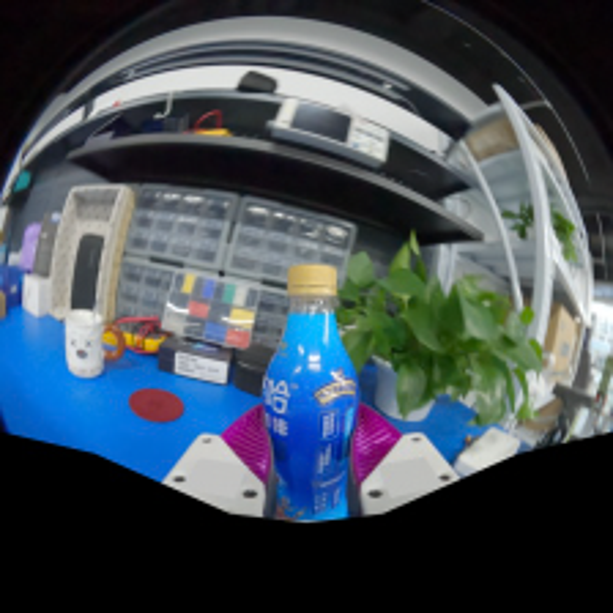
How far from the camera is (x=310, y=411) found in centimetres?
9.2

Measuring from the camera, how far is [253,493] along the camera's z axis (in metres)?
0.06

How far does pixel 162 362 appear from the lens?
0.30 m

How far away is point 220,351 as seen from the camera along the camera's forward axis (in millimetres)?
352

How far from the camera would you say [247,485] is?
60 millimetres

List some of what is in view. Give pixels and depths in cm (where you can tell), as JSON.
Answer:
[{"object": "blue tabletop", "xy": [83, 406]}, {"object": "small white cup", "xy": [86, 343]}, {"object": "white box", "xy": [201, 359]}, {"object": "blue drink bottle", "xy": [310, 398], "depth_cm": 9.2}, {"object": "dark red disc", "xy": [160, 406]}, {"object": "green potted plant", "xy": [439, 335]}]

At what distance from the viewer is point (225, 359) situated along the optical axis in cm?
33.2

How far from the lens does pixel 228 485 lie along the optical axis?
0.191ft

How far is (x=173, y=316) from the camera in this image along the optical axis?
36.6cm
